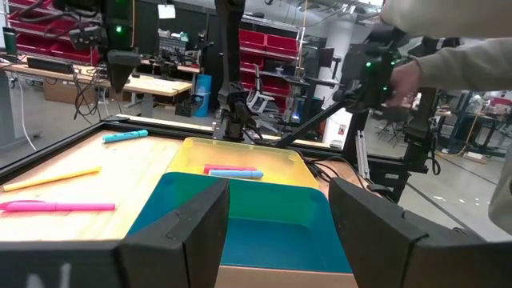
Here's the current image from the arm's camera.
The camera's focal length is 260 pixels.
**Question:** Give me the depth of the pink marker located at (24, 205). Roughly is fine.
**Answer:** 36cm

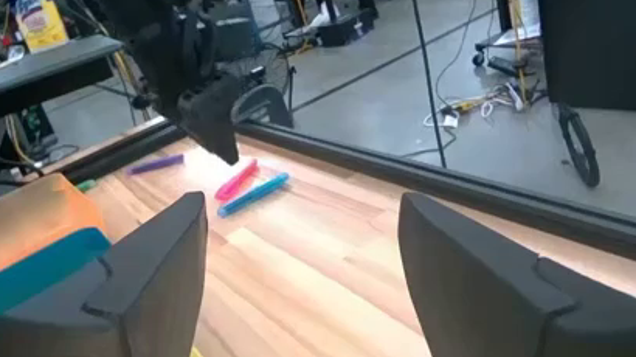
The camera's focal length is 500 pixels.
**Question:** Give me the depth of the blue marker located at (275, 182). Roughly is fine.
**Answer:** 55cm

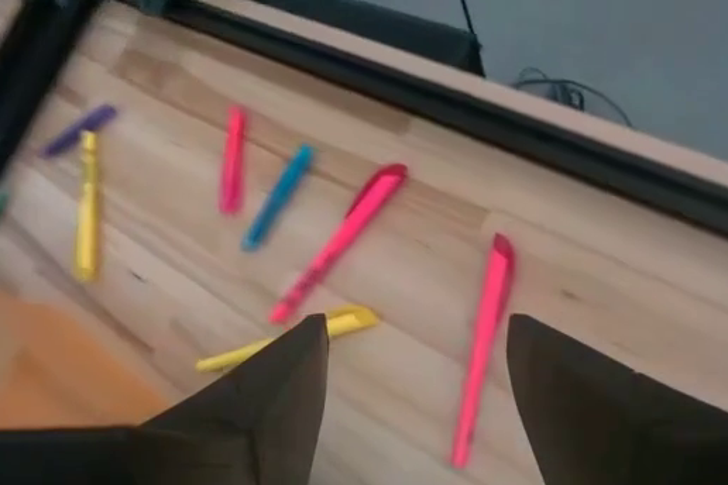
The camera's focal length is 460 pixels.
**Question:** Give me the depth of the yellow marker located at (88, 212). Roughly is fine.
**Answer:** 39cm

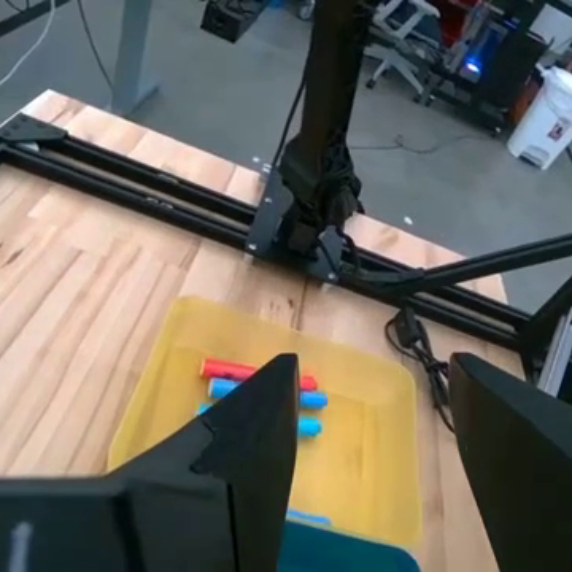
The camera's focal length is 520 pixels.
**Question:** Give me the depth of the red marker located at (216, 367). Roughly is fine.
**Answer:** 51cm

